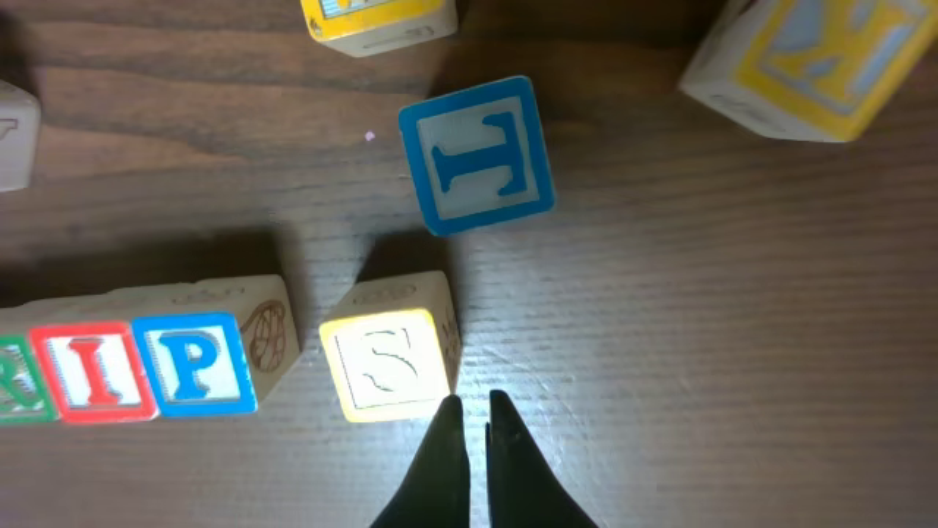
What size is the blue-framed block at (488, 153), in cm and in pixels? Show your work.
Actual size ≈ 3.0 cm
Opposite edges: (412, 173), (543, 140)
Size in pixels = √((543 − 412)² + (173 − 140)²) = 135 px
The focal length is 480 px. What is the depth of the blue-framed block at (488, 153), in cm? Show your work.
Depth = focal length × actual size ÷ size in pixels = 480 × 3.0 ÷ 135 = 10.7 cm
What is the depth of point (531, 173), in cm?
10.5
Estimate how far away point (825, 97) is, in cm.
9.6
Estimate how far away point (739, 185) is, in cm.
13.2
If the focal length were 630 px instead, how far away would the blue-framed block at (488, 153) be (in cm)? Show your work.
Depth = focal length × actual size ÷ size in pixels = 630 × 3.0 ÷ 135 = 14.0 cm
